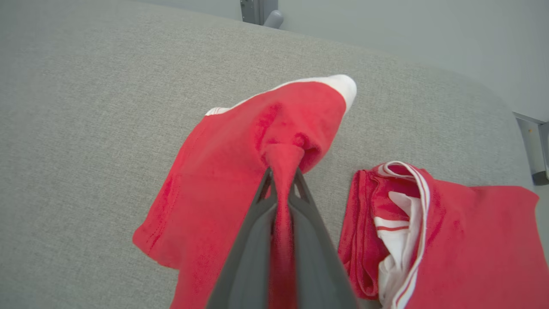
I need the actual distance from the surface at 384,113 to the surface at 466,290, not the on-screen one.
A) 9.4 cm B) 19.5 cm C) 4.5 cm D) 2.2 cm
Answer: B)
I need the actual distance from the surface at 443,274 to the surface at 415,122, not the on-screen one.
A) 27.6 cm B) 17.2 cm
Answer: B)
I need the actual distance from the surface at 95,53 to the surface at 148,170, not the on-screen one.
A) 43.4 cm B) 94.0 cm C) 20.0 cm
Answer: C)
What's the depth to the surface at 443,274?
A) 11.7 cm B) 17.9 cm
Answer: B)
What's the distance from my viewpoint to the surface at 415,122?
A) 26.6 cm B) 57.7 cm
Answer: A)
am i right that the surface at 182,40 is further from camera than the surface at 148,170
A) No B) Yes
Answer: B)
The surface at 466,290 vs the surface at 384,113, which is nearer the lens?
A) the surface at 466,290 B) the surface at 384,113
Answer: A)
